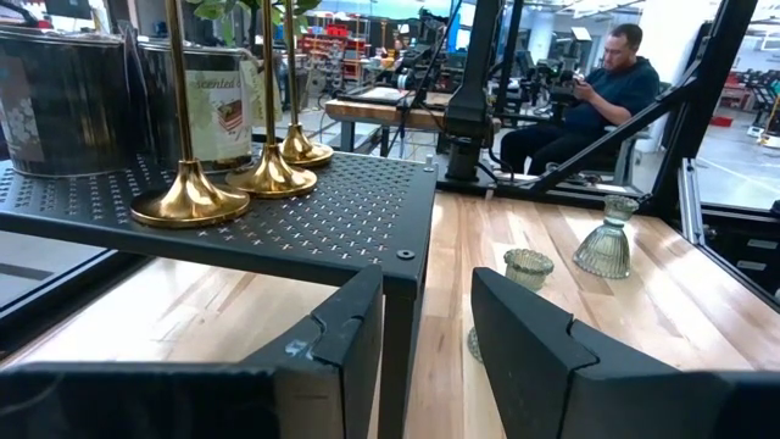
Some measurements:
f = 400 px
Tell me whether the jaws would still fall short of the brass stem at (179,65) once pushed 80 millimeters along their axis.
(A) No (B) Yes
B
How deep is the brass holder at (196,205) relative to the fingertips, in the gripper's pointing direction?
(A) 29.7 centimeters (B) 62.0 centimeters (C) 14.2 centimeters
C
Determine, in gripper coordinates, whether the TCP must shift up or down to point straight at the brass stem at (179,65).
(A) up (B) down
A
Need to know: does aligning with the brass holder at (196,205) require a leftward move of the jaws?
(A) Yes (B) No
A
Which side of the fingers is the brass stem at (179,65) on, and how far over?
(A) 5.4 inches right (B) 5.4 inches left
B
